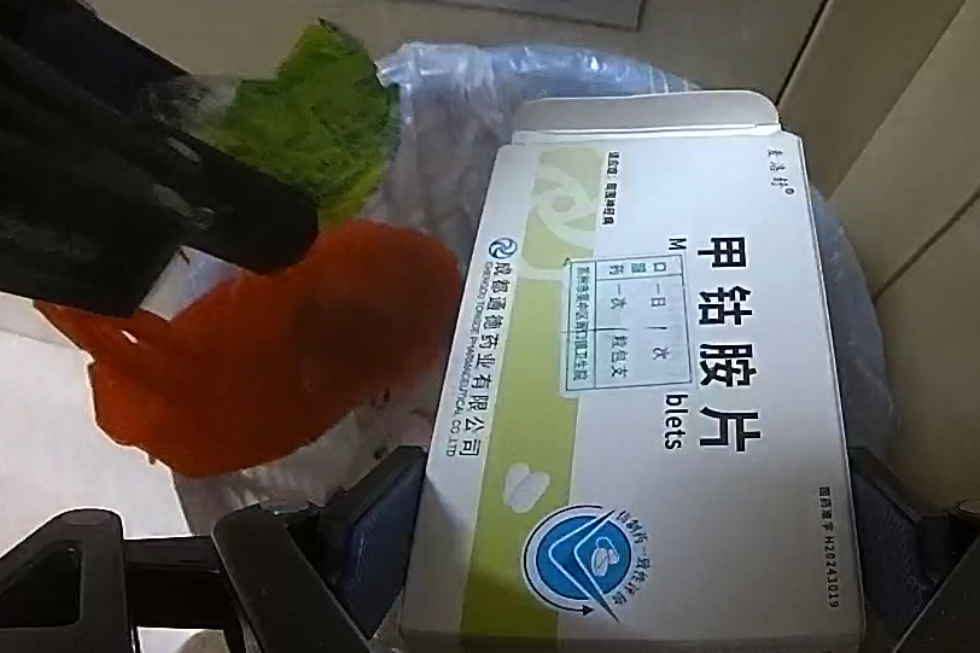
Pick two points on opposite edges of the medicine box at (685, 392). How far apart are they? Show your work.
Real size ~ 6.1 cm
Edge pixels: (442, 396), (836, 391)
Apparent size = sqrt((836 - 442)**2 + (396 - 391)**2) = 394 px
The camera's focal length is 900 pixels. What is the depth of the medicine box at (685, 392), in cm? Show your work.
Depth = focal length * real size / apparent size = 900 * 6.1 / 394 = 13.9 cm
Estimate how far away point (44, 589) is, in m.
0.071
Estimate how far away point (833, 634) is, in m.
0.105
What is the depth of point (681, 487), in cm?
12.3
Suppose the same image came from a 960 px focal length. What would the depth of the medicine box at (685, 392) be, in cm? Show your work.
Depth = focal length * real size / apparent size = 960 * 6.1 / 394 = 14.9 cm
